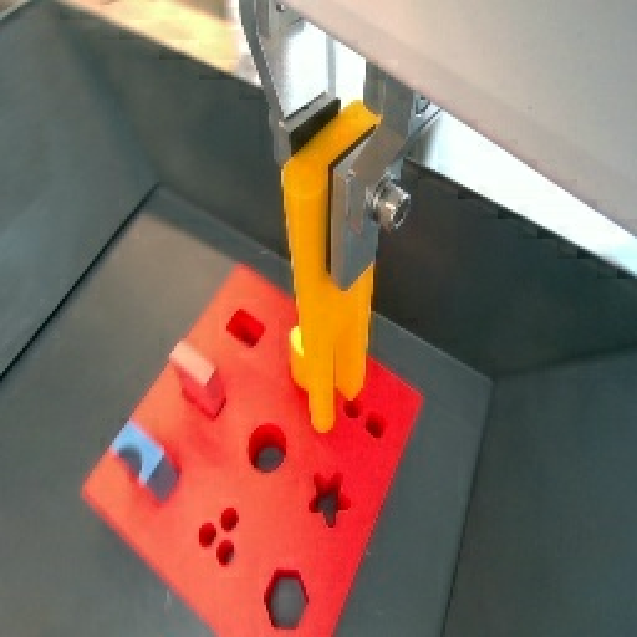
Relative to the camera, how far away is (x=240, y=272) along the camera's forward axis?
1.441 ft

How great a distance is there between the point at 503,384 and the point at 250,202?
0.35 metres

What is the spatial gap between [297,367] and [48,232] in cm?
33.6

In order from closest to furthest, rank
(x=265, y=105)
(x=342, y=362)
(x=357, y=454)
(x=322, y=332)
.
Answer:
1. (x=322, y=332)
2. (x=342, y=362)
3. (x=357, y=454)
4. (x=265, y=105)

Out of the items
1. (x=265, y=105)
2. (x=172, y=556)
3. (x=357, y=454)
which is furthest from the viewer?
(x=265, y=105)

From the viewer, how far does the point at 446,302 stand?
43.8 centimetres

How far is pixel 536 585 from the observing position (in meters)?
0.32

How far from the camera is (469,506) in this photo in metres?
0.40

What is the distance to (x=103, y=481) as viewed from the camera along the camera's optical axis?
34.0cm

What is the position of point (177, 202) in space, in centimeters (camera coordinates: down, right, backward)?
(-12.2, -18.7, -54.3)

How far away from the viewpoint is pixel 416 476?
0.41m

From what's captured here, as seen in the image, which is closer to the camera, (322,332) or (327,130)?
(327,130)

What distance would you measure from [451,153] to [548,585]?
12.65 inches

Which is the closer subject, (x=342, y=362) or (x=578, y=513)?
(x=342, y=362)

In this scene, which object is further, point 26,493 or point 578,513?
point 26,493

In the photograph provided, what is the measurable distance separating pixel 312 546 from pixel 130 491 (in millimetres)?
163

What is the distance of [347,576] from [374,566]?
0.198ft

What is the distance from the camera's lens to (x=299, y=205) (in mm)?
131

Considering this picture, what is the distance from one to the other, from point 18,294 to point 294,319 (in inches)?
12.44

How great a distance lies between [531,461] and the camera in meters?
0.38

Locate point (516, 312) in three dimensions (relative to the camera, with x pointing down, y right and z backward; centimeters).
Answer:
(-0.5, 21.6, -40.6)

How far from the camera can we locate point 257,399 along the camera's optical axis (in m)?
0.38

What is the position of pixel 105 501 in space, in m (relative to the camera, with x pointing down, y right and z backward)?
(0.119, -0.178, -0.334)
